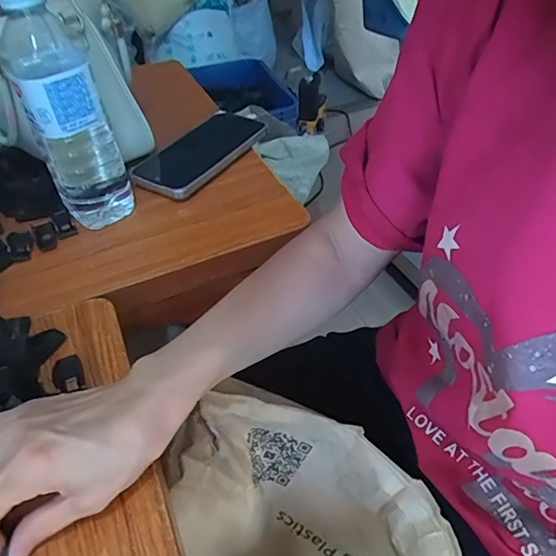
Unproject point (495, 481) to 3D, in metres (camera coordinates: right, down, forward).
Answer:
(0.149, 0.139, 0.321)

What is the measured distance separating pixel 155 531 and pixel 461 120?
0.911 ft

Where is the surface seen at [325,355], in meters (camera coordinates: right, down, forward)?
(0.047, 0.078, 0.469)

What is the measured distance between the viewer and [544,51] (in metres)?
0.191

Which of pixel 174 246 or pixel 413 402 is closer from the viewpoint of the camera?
pixel 413 402

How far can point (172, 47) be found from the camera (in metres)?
1.344

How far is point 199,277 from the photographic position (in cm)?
44.4

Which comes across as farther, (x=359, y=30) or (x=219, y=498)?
(x=359, y=30)

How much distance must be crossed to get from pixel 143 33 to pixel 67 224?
1080 mm

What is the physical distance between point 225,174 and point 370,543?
0.394 m

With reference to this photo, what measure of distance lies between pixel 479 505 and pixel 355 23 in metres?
1.631

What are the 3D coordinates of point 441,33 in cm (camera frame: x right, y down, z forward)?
(7.9, -11.8, 22.7)

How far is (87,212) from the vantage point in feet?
1.548

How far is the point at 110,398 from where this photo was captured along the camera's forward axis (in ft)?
0.885

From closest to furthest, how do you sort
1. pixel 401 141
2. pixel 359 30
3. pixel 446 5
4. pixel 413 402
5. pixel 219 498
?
pixel 446 5 → pixel 401 141 → pixel 413 402 → pixel 219 498 → pixel 359 30

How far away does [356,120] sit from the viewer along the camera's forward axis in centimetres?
176.4

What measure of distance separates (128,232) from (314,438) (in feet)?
0.866

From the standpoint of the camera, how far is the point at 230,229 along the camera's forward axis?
1.522 feet

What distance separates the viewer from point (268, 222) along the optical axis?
46.8cm

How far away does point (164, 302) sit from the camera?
1.478 feet

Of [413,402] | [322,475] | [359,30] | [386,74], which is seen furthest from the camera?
[386,74]

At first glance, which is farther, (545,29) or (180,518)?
(180,518)

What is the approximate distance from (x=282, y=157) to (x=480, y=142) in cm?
80.3
